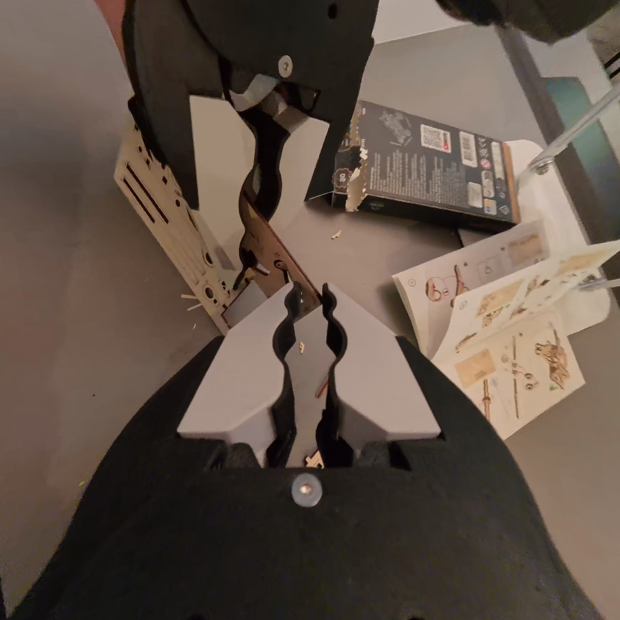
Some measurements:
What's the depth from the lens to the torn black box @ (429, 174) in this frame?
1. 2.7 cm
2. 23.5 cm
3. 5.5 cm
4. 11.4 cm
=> 2
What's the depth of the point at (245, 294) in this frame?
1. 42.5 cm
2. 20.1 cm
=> 2
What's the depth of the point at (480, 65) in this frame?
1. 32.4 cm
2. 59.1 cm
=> 1
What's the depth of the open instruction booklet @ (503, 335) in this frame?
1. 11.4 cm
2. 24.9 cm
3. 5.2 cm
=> 2
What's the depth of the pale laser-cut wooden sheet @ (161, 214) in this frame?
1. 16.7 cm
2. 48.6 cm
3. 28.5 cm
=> 1
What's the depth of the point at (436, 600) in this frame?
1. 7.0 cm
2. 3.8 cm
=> 2
